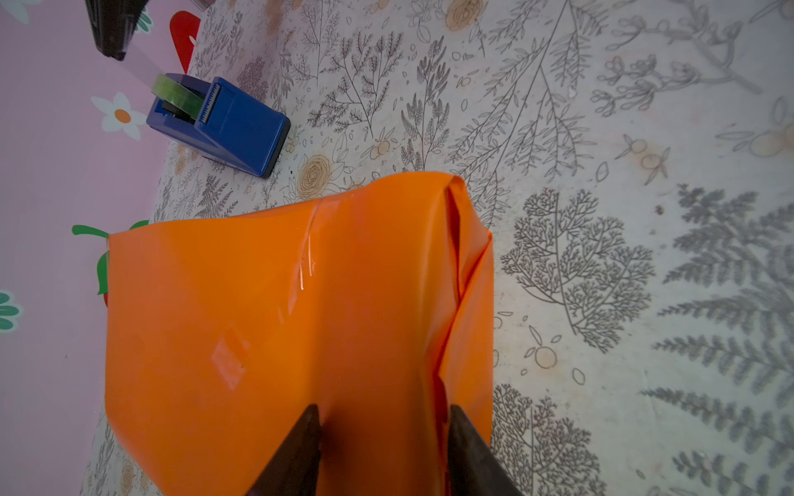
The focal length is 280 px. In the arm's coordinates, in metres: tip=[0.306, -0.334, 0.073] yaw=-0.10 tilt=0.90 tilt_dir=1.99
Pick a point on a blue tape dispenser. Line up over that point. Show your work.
Blue tape dispenser: at (211, 116)
Spot straight below the gripper: (382, 421)
Error right in the picture: about -0.164 m
Error up in the picture: about 0.194 m
Picture right, in the arm's axes = (cos(yaw), sin(yaw)) = (cos(-0.10), sin(-0.10)) = (0.995, -0.100)
Picture up, in the arm's axes = (-sin(yaw), cos(yaw)) = (0.100, 0.995)
Move = error right * picture right + error up * picture up = -0.164 * (0.995, -0.100) + 0.194 * (0.100, 0.995) = (-0.144, 0.209) m
New position = tip + move = (0.306, -0.334) + (-0.144, 0.209) = (0.162, -0.125) m
Distance to move = sqrt((-0.144)^2 + 0.209^2) = 0.254 m
Lined up to begin with (within 0.02 m)? 0.254 >= 0.02, so no
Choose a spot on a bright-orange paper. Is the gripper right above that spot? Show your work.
Bright-orange paper: at (326, 302)
Spot straight below the gripper: (382, 421)
Error right in the picture: about -0.015 m
Error up in the picture: about 0.037 m
Picture right, in the arm's axes = (cos(yaw), sin(yaw)) = (cos(-0.10), sin(-0.10)) = (0.995, -0.100)
Picture up, in the arm's axes = (-sin(yaw), cos(yaw)) = (0.100, 0.995)
Move = error right * picture right + error up * picture up = -0.015 * (0.995, -0.100) + 0.037 * (0.100, 0.995) = (-0.011, 0.038) m
New position = tip + move = (0.306, -0.334) + (-0.011, 0.038) = (0.295, -0.296) m
Distance to move = sqrt((-0.011)^2 + 0.038^2) = 0.040 m
Lined up (within 0.02 m)? 0.040 >= 0.02, so no
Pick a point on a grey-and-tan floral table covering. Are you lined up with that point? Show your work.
Grey-and-tan floral table covering: at (608, 116)
Spot straight below the gripper: (382, 421)
Error right in the picture: about 0.092 m
Error up in the picture: about 0.125 m
Picture right, in the arm's axes = (cos(yaw), sin(yaw)) = (cos(-0.10), sin(-0.10)) = (0.995, -0.100)
Picture up, in the arm's axes = (-sin(yaw), cos(yaw)) = (0.100, 0.995)
Move = error right * picture right + error up * picture up = 0.092 * (0.995, -0.100) + 0.125 * (0.100, 0.995) = (0.104, 0.115) m
New position = tip + move = (0.306, -0.334) + (0.104, 0.115) = (0.410, -0.219) m
Distance to move = sqrt(0.104^2 + 0.115^2) = 0.155 m
Lined up (within 0.02 m)? 0.155 >= 0.02, so no
